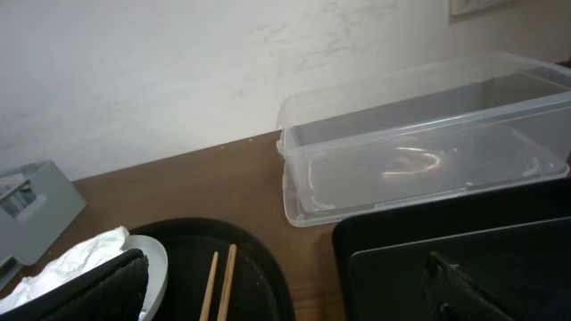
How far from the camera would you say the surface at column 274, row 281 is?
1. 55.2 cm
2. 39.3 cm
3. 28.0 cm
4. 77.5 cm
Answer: 3
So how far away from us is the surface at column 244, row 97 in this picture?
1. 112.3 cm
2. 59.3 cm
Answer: 2
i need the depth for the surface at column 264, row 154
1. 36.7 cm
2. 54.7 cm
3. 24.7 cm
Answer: 2
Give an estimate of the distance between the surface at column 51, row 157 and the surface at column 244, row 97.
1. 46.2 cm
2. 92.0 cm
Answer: 1
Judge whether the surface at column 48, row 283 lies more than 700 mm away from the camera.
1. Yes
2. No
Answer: 2
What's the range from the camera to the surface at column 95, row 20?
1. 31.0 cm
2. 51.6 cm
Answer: 2
